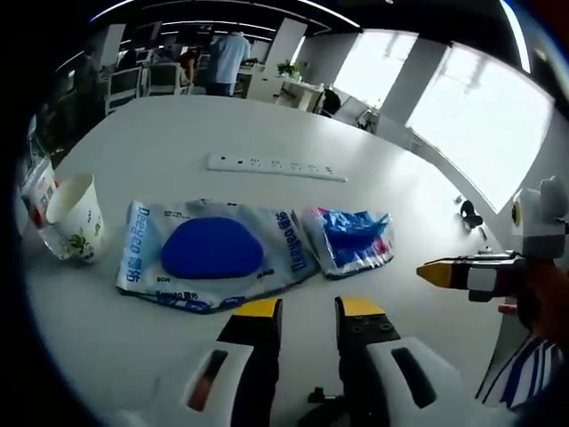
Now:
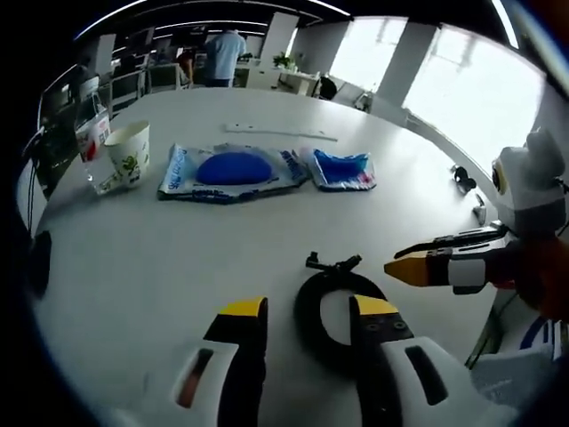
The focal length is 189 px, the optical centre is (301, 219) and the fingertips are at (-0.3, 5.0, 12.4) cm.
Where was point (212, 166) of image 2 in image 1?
[182, 245]
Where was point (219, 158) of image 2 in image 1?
[192, 229]
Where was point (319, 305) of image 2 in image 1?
out of view
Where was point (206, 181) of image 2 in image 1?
[175, 273]
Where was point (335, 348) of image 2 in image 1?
out of view
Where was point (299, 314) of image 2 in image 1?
out of view
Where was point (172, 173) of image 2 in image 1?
[129, 255]
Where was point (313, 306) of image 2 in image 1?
out of view
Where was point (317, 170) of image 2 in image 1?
[324, 245]
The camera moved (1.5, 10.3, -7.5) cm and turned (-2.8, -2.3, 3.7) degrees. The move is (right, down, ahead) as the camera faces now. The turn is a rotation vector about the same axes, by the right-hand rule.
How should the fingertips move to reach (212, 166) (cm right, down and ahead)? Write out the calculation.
In image 1: (182, 245)
Lens distortion: too large to triangulate
Depth by eye: about 24.5 cm
Right of the camera: about -13.1 cm
Down from the camera: about -7.6 cm
Offset = (right, down, depth) - fingertips = (-13.1, -7.6, 24.5) - (-0.3, 5.0, 12.4) = (-12.8, -12.6, 12.1) cm
Would closing now pinch that exact spot? no
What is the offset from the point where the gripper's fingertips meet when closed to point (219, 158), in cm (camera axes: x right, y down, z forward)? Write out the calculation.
In image 1: (192, 229)
Lens distortion: too large to triangulate
Depth by eye: about 26.1 cm
Right of the camera: about -12.8 cm
Down from the camera: about -9.3 cm
Offset = (right, down, depth) - fingertips = (-12.8, -9.3, 26.1) - (-0.3, 5.0, 12.4) = (-12.5, -14.3, 13.7) cm
Would closing now pinch that exact spot? no
